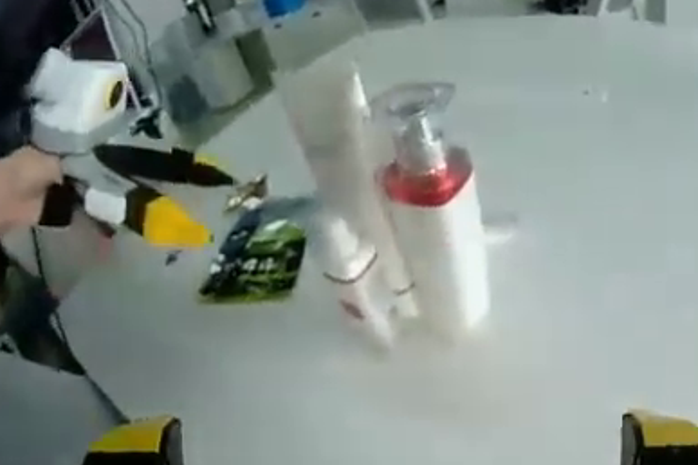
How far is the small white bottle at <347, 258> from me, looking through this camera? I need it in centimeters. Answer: Around 20.5 centimeters.
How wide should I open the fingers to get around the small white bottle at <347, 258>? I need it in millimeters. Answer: 28 millimeters, roughly.
